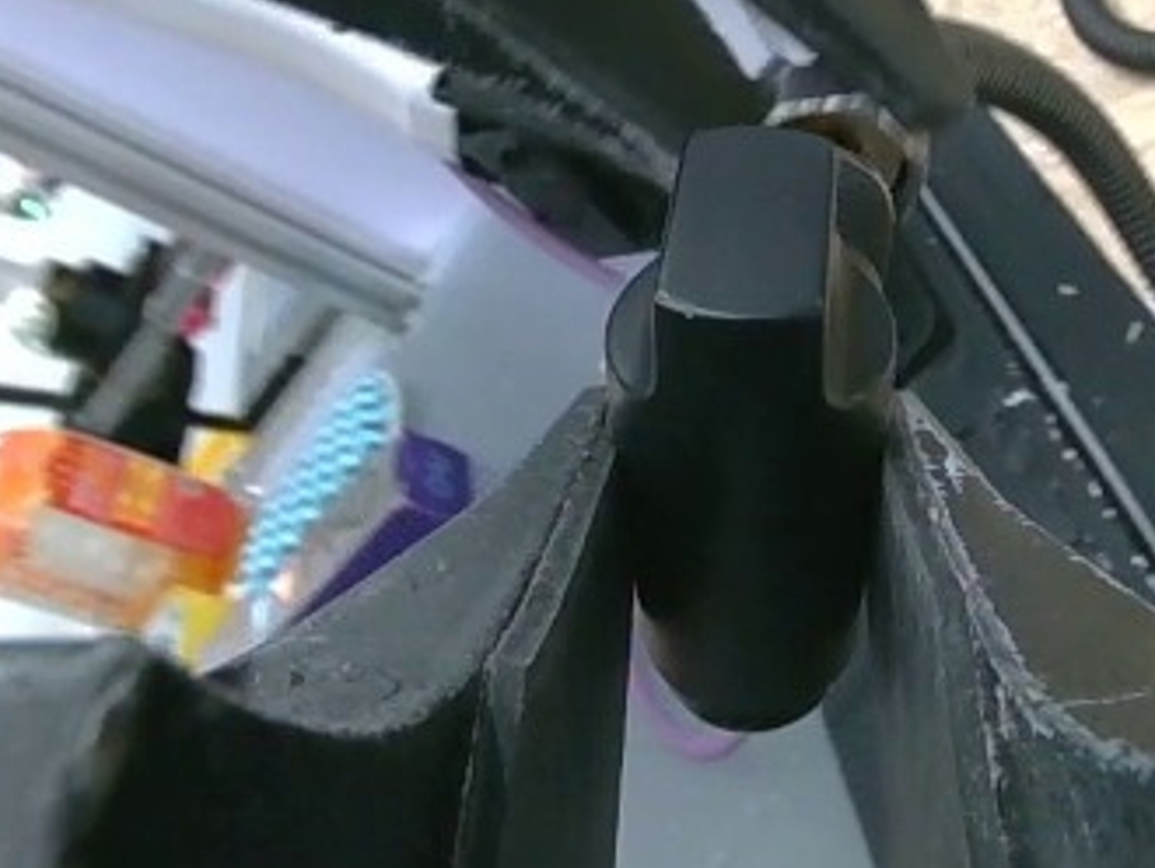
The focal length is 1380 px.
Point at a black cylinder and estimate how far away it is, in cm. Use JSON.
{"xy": [750, 341], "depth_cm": 10.4}
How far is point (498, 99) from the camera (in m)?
0.413
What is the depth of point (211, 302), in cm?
146.4
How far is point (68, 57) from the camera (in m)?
0.699
